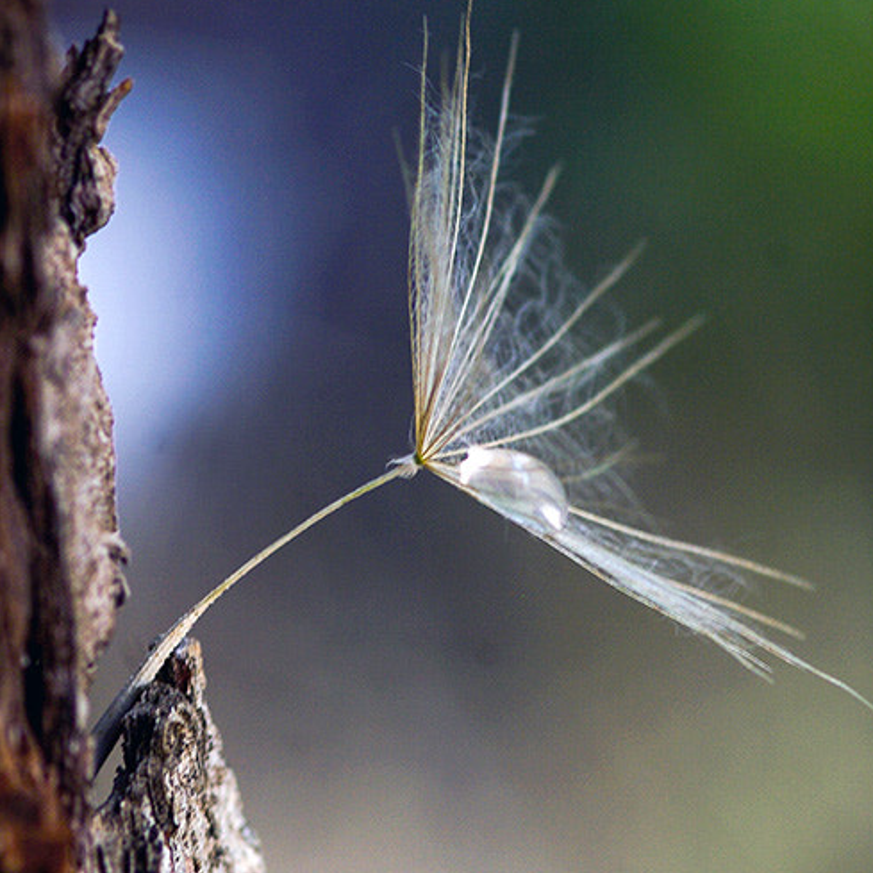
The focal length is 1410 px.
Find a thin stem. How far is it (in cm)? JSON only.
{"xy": [195, 613], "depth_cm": 4.0}
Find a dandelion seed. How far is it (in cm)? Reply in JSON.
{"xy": [529, 397], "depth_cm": 5.1}
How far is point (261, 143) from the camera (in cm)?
6.9
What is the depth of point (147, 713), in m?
0.04
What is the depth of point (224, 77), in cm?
6.8
